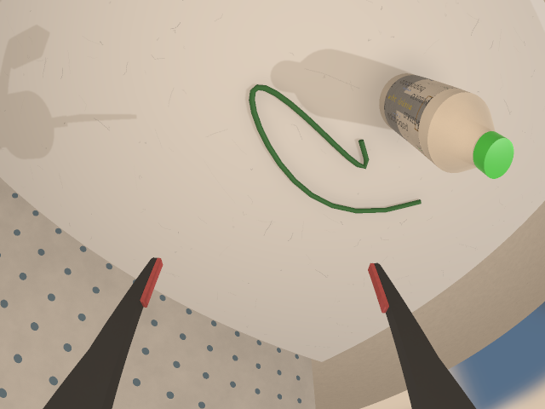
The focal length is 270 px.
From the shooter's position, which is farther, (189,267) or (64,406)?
(189,267)

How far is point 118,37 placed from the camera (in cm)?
22.1

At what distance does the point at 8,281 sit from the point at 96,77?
1.095 feet

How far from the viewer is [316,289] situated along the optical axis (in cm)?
42.3

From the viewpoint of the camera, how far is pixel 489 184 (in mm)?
317

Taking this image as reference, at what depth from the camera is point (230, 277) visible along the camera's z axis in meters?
0.407

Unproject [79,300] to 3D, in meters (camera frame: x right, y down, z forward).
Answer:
(-0.316, 0.157, 0.348)

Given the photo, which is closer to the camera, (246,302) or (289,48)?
(289,48)

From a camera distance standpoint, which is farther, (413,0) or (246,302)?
(246,302)

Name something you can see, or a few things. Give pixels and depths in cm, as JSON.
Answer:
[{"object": "bottle", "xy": [445, 125], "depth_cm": 16.2}]

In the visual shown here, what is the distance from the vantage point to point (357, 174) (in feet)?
1.027

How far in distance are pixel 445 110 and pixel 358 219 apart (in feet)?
0.682

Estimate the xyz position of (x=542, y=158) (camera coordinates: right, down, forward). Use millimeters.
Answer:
(449, -77, 288)

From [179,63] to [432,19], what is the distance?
0.902 ft

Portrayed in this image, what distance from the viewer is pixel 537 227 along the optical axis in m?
1.584

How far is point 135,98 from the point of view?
260 mm

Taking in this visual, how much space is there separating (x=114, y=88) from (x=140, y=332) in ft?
1.250

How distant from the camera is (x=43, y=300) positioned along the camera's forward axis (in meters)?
0.297
